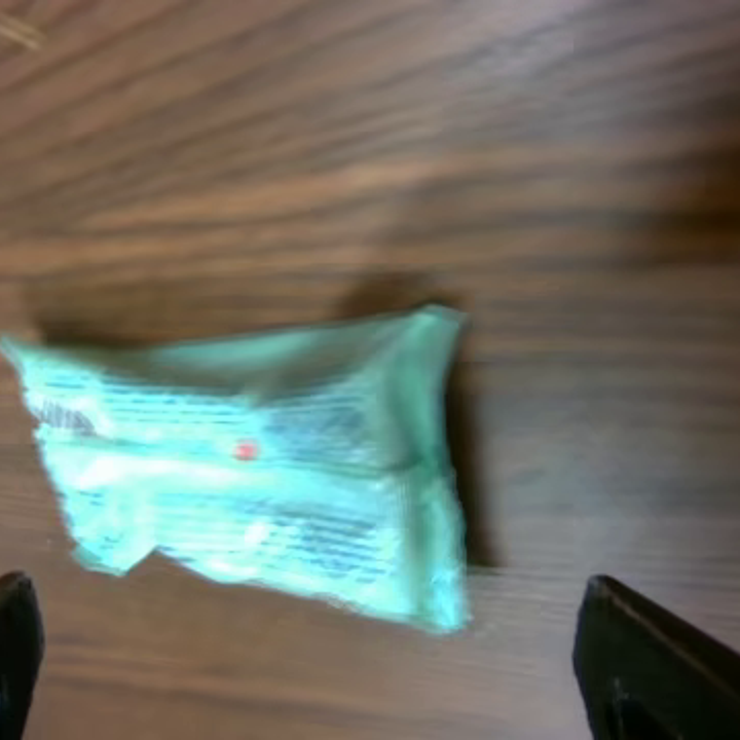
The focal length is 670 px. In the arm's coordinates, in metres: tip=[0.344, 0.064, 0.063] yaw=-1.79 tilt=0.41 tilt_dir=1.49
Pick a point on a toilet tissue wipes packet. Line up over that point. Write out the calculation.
Toilet tissue wipes packet: pixel (243, 451)
Spot straight below the gripper: (421, 403)
Error right in the image ≈ -0.039 m
Error up in the image ≈ -0.018 m
Image right, in the arm's axes = (cos(yaw), sin(yaw)) = (cos(-1.79), sin(-1.79)) = (-0.217, -0.976)
Image up, in the arm's axes = (-sin(yaw), cos(yaw)) = (0.976, -0.217)
Move = error right * image right + error up * image up = -0.039 * (-0.217, -0.976) + (-0.018) * (0.976, -0.217) = (-0.009, 0.042) m
Target = tip + move = (0.344, 0.064) + (-0.009, 0.042) = (0.335, 0.106) m
Length of the move = sqrt((-0.009)^2 + 0.042^2) = 0.043 m
Already lined up (within 0.02 m)? 0.043 >= 0.02, so no
